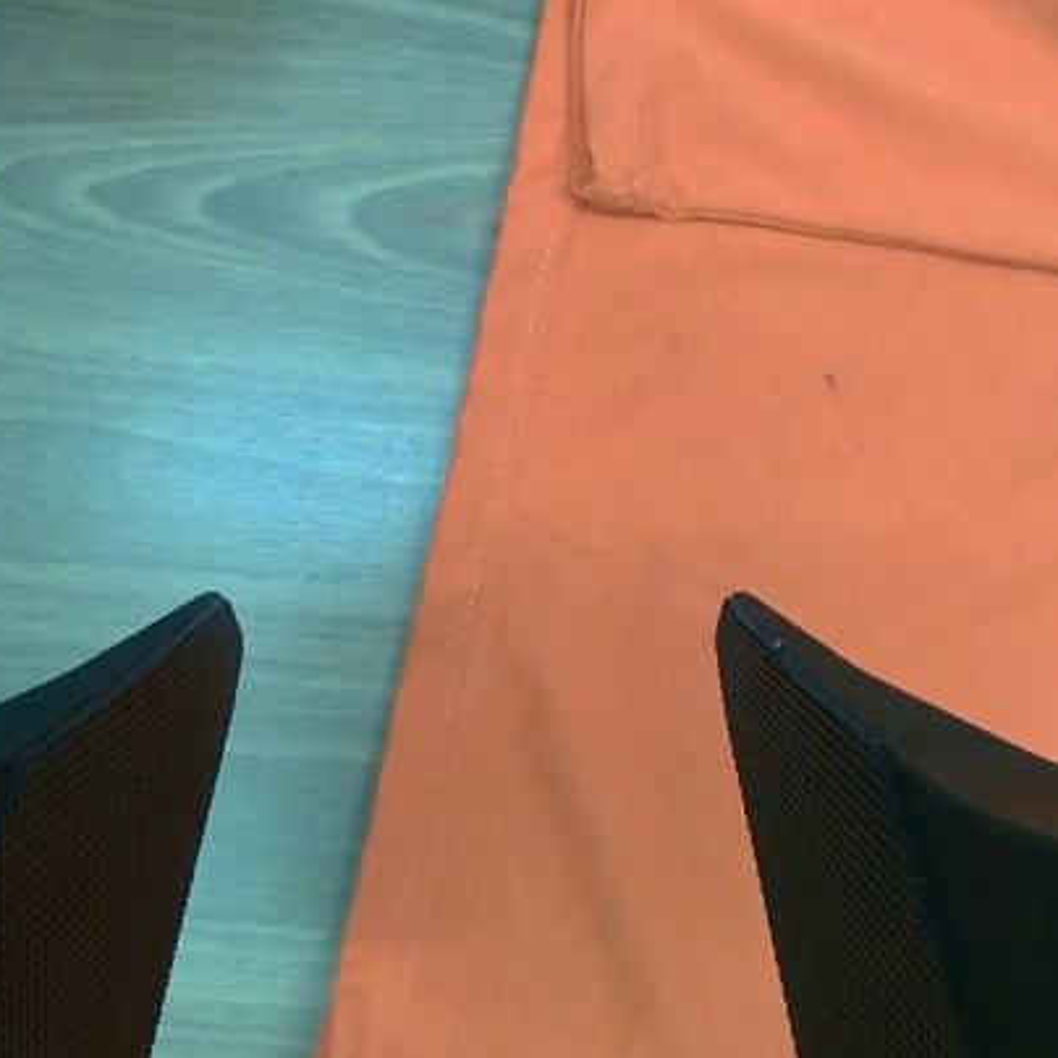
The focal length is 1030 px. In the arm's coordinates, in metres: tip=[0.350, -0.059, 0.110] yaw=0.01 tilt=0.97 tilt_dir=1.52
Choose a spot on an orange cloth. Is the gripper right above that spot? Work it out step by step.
Orange cloth: pixel (917, 302)
Spot straight below the gripper: (460, 595)
Offset right in the image: about 0.116 m
Offset up in the image: about 0.072 m
Image right, in the arm's axes = (cos(yaw), sin(yaw)) = (cos(0.01), sin(0.01)) = (1.000, 0.010)
Image up, in the arm's axes = (-sin(yaw), cos(yaw)) = (-0.010, 1.000)
Move = offset right * image right + offset up * image up = 0.116 * (1.000, 0.010) + 0.072 * (-0.010, 1.000) = (0.115, 0.073) m
New position = tip + move = (0.350, -0.059) + (0.115, 0.073) = (0.465, 0.014) m
Length of the move = sqrt(0.115^2 + 0.073^2) = 0.136 m
Lined up (within 0.02 m)? 0.136 >= 0.02, so no
